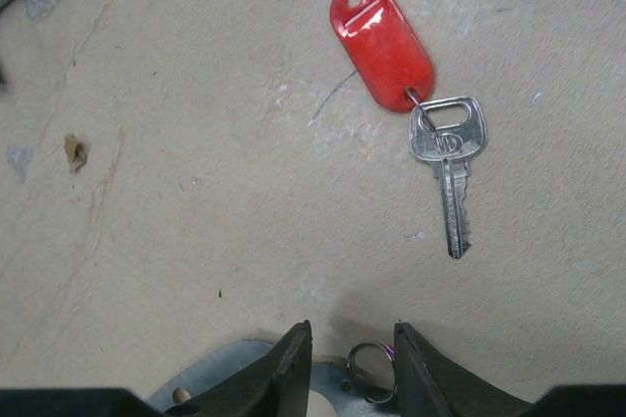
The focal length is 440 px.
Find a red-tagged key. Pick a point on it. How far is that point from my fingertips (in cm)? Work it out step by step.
Where the fingertips would meet: at (351, 353), depth ~ 14.6 cm
Red-tagged key: at (387, 54), depth ~ 15.0 cm
Forward = object depth - fingertip depth = 15.0 - 14.6 = 0.4 cm
Right of the fingertips ~ 1.2 cm
Down from the fingertips ~ -10.2 cm
Distance = sqrt(forward**2 + right**2 + down**2) = sqrt(0.4**2 + 1.2**2 + (-10.2)**2) = 10.3 cm
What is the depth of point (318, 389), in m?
0.17
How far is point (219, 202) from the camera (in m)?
0.18
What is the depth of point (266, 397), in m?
0.08
